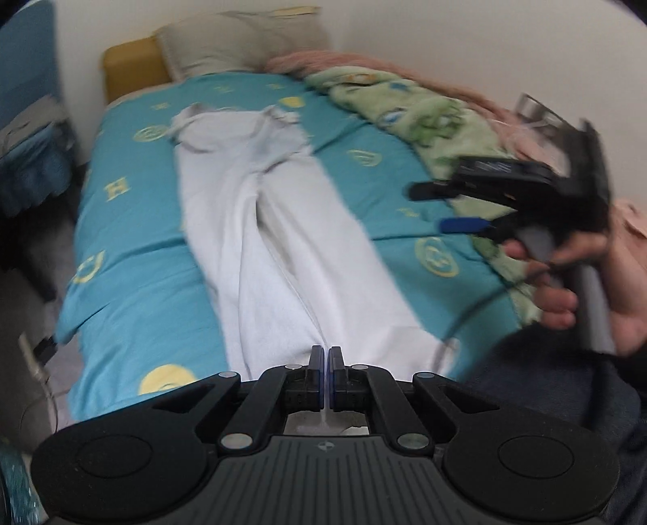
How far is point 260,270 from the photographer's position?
0.977 feet

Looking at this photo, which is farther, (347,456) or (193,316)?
(193,316)

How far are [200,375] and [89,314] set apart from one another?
18.4 centimetres

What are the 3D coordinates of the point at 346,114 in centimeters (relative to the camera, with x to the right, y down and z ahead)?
(5.5, -46.1, 73.4)

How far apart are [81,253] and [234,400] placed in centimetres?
44.3

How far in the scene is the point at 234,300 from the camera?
0.299 meters

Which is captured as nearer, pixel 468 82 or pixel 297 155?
pixel 297 155

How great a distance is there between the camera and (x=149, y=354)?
0.265 meters

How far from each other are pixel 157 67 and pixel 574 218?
3.882 ft

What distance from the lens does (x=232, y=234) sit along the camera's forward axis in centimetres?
34.1

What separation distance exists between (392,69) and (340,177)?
601mm

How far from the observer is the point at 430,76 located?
88.2 centimetres

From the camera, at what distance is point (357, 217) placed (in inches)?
17.32

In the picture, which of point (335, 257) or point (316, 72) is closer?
point (335, 257)

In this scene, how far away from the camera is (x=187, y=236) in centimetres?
35.4

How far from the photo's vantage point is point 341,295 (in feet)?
1.040

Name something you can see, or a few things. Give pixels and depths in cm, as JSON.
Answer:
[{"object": "turquoise printed bedsheet", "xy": [134, 250], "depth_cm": 33.1}]

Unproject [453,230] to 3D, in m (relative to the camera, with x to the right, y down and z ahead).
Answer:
(0.141, -0.057, 0.310)
